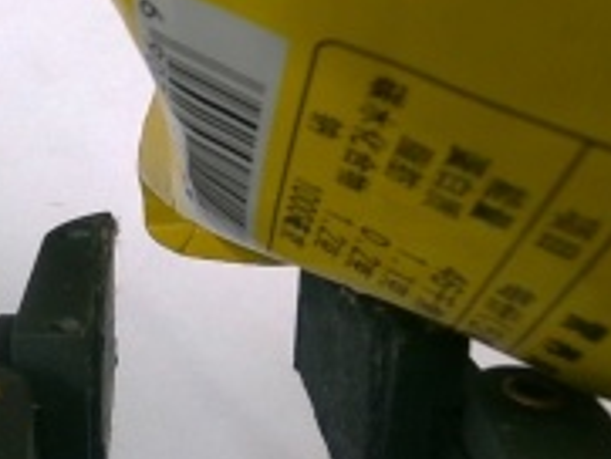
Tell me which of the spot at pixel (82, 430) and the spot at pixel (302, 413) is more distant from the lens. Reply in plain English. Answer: The spot at pixel (302, 413) is further away.
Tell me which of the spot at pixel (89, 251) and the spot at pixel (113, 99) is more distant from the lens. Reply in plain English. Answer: The spot at pixel (113, 99) is further away.
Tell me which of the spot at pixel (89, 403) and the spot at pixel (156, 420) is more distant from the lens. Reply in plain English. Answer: The spot at pixel (156, 420) is further away.
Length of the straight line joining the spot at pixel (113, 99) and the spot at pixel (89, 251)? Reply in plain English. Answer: It's about 24.2 cm.
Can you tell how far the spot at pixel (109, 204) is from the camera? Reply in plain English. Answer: About 27.4 cm from the camera.
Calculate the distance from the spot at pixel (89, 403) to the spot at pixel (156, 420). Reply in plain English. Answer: I get 14.4 cm.
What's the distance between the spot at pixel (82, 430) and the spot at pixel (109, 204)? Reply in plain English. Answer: 20.7 cm
